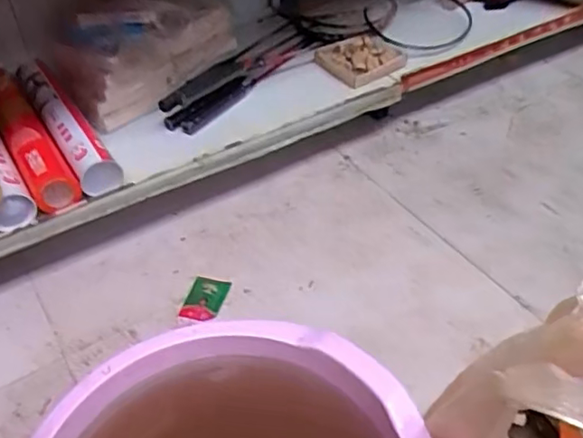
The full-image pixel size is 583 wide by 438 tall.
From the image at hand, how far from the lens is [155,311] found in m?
0.871

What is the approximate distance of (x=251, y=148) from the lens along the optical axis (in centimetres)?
100.8

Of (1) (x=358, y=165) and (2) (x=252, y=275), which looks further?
(1) (x=358, y=165)

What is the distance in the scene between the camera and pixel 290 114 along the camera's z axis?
1081 mm

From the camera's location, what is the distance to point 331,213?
1.063 metres

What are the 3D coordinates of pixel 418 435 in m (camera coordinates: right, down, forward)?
(0.121, 0.207, 0.571)

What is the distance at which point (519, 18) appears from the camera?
1485 mm

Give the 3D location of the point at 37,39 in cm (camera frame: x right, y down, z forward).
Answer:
(-43.7, -30.9, 101.2)

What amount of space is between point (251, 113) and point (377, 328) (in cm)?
44.0

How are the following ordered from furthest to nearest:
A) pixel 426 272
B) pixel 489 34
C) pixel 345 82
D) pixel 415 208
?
pixel 489 34
pixel 345 82
pixel 415 208
pixel 426 272

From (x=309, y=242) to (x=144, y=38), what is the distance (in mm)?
425

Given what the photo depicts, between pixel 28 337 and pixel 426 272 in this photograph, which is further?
pixel 426 272

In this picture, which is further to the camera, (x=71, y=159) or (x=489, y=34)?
(x=489, y=34)

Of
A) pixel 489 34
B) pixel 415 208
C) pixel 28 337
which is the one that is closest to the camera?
pixel 28 337

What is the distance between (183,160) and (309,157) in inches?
10.43

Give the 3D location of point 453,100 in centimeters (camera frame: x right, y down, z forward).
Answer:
(35.8, -26.1, 132.3)

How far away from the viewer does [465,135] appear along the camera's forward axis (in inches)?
48.65

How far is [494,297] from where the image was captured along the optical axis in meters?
0.882

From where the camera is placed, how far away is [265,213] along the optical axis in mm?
1023

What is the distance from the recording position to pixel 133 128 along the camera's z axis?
98.4 cm

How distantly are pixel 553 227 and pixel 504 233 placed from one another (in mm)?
82

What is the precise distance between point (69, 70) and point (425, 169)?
0.666 metres

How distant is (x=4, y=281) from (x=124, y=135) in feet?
0.991
